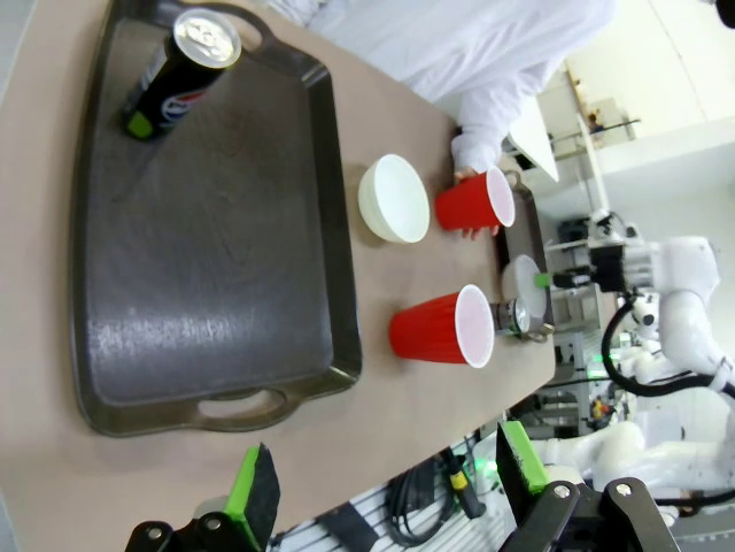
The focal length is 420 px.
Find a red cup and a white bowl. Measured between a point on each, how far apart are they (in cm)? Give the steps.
Red cup: pixel (450, 328), depth: about 45.2 cm
White bowl: pixel (392, 196), depth: about 49.0 cm
Gap across the image: about 16.6 cm
Depth gap = 49.0 - 45.2 = 3.8 cm
Straight-line distance = sqrt(gap across the image^2 + depth gap^2) = sqrt(16.6^2 + 3.8^2) = 17.0 cm
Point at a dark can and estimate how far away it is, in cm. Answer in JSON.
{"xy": [202, 46], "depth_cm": 22.3}
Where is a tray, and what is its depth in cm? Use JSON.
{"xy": [213, 281], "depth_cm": 33.8}
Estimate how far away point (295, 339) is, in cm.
40.0
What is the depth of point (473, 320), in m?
0.515
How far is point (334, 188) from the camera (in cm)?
44.9
